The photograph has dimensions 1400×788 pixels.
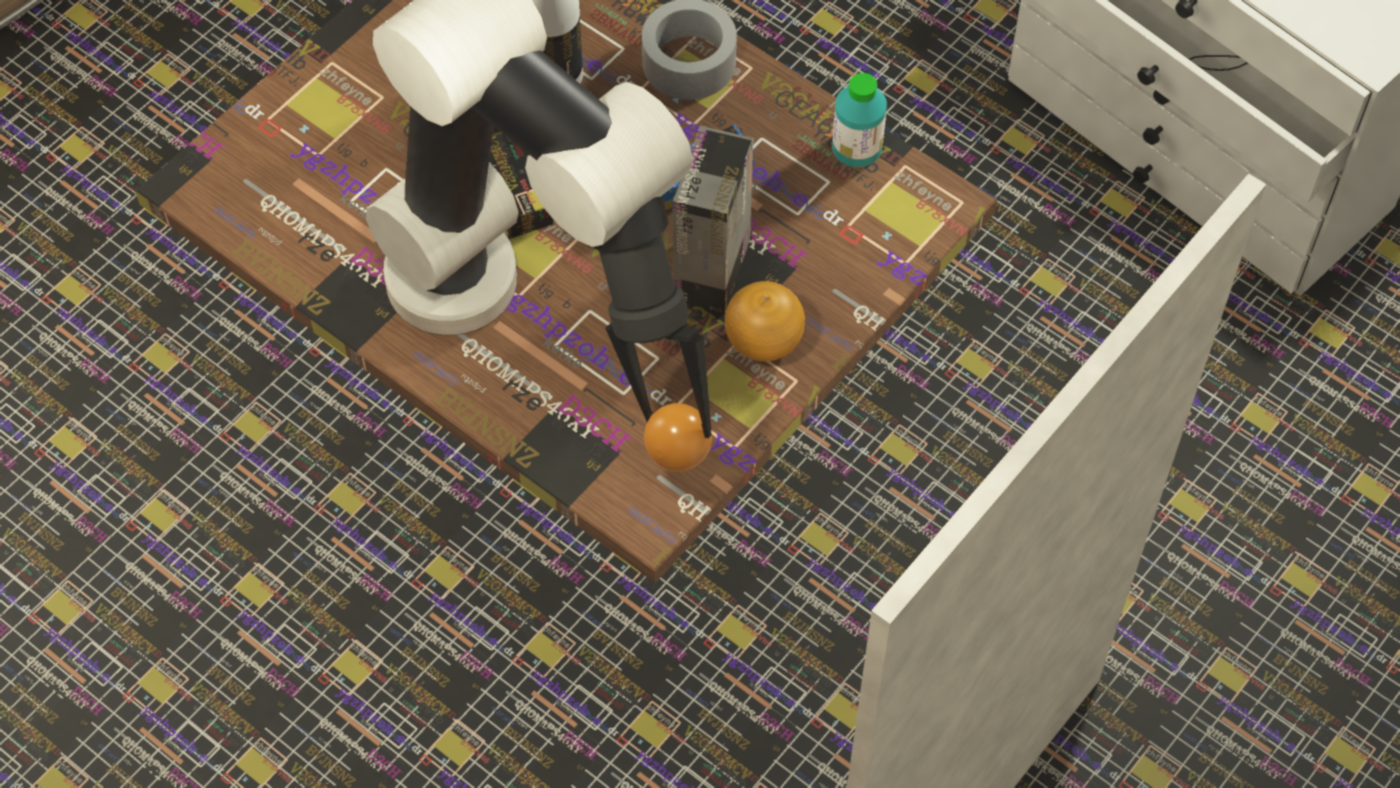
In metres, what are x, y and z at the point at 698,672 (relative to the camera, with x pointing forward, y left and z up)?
(3.416, 0.002, -0.382)

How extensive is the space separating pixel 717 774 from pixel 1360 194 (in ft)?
4.128

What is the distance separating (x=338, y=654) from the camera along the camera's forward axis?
3.429 meters

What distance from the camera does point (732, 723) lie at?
337.8cm

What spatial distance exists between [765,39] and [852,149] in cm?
129.8

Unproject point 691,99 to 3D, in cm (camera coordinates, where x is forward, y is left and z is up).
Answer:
(280.1, 1.0, 33.1)

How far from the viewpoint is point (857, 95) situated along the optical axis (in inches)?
104.98

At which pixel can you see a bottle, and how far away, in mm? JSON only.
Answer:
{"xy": [859, 122], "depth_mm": 2686}

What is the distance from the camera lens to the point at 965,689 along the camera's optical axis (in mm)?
2644

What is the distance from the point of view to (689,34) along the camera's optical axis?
9.333 feet

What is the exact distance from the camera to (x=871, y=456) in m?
3.593

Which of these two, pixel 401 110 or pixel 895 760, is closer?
pixel 895 760

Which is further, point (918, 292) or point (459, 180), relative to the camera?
point (918, 292)

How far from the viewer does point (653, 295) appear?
7.763 ft

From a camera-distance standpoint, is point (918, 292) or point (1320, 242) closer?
point (918, 292)

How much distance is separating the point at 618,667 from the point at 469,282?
3.121 ft

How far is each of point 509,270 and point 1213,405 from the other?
138.9 cm

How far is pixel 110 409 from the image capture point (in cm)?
363.0
